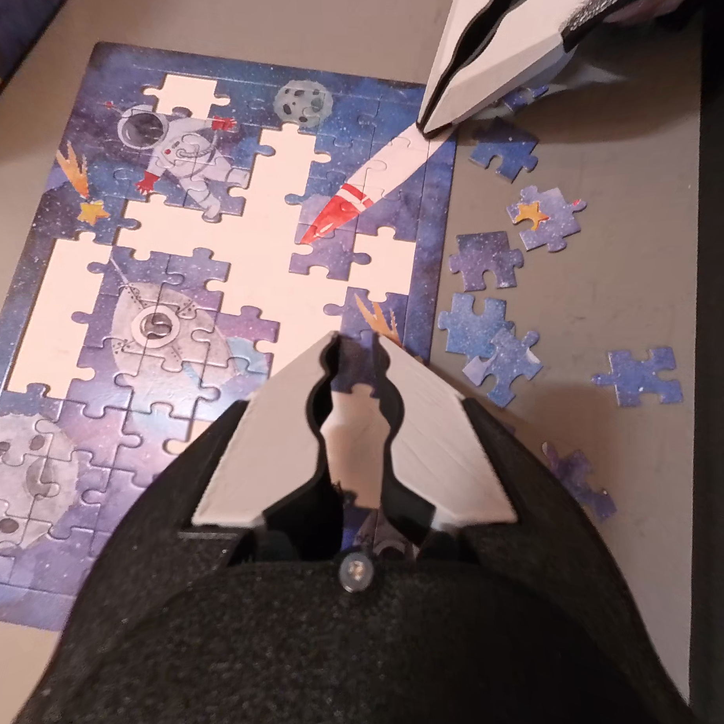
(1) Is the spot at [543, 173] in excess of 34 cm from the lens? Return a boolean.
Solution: False
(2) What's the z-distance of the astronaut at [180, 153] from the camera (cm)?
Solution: 17.6 cm
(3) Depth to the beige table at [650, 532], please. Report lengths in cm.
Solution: 14.2 cm
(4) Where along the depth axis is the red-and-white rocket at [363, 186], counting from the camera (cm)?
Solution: 17.3 cm
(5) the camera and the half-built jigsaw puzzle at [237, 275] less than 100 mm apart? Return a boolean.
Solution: False
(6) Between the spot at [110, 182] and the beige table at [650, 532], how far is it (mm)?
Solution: 320 mm
